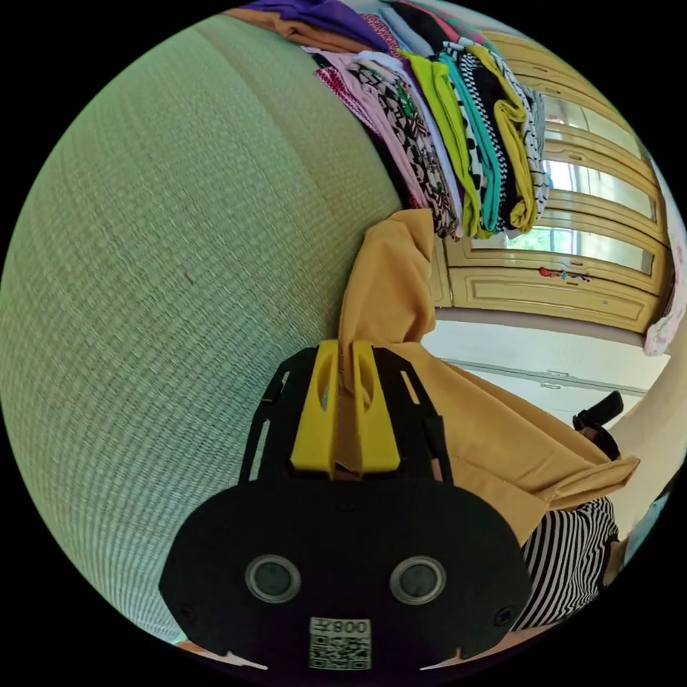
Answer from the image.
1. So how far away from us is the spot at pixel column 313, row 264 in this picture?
Depth: 17.0 cm.
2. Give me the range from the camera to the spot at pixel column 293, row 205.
I'd estimate 14.4 cm.
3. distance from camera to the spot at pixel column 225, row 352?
11.6 cm, roughly.
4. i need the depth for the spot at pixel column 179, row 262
8.5 cm, roughly.
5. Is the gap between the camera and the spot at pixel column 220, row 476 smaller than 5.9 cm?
Nope
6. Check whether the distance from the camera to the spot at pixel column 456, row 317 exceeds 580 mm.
Yep
